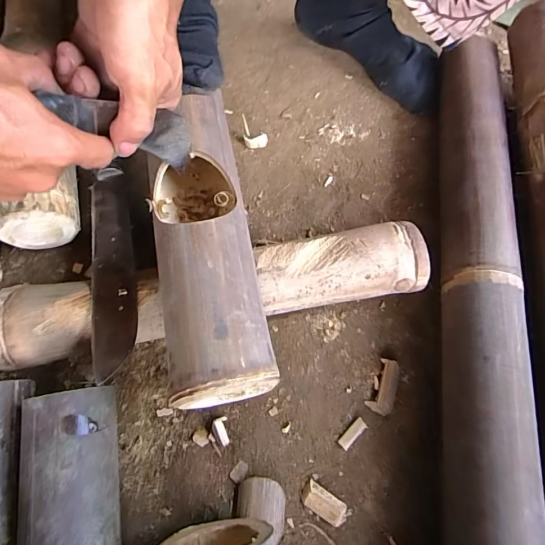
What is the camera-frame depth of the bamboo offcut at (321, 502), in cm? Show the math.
Edges: (303, 488), (345, 521)
True size across the view ≈ 4.7 cm
Apparent size = √((345 - 303)² + (521 - 488)²) = 53 px
Focal length ≈ 370 px
Distance = focal length × true size / apparent size = 370 × 4.7 / 53 = 32.8 cm
